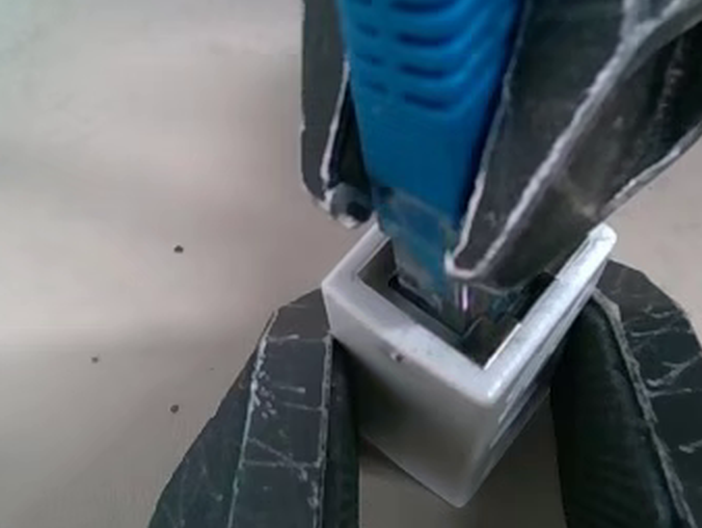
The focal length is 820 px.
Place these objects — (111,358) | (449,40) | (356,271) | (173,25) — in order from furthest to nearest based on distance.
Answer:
1. (173,25)
2. (111,358)
3. (356,271)
4. (449,40)

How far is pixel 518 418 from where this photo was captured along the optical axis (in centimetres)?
8.3

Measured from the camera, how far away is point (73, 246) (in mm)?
112

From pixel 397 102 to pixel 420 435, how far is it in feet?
0.124

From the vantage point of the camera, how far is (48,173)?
0.119m

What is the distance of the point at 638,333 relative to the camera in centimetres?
7.4

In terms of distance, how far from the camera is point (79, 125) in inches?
4.85

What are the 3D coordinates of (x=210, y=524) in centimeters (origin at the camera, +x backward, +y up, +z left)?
(-6.1, -1.9, 1.0)

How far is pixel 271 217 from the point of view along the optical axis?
4.33 inches

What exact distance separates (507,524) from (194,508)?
3.9 cm

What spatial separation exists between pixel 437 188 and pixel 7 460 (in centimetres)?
6.7

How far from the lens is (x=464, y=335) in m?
0.074

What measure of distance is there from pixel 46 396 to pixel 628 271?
0.231 ft

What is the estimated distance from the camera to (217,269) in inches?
4.22

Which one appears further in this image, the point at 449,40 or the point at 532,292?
the point at 532,292

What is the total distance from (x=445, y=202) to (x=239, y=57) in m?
0.074

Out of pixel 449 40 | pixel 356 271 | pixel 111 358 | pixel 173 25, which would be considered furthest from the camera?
pixel 173 25

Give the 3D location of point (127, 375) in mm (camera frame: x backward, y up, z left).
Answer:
(-102, -14, 27)

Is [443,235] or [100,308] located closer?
[443,235]

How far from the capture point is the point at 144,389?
0.100m

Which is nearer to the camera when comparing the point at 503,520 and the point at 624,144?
the point at 624,144

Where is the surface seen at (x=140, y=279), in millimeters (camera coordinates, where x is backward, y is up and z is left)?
(-108, -2, 28)

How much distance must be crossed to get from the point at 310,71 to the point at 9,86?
8.4cm
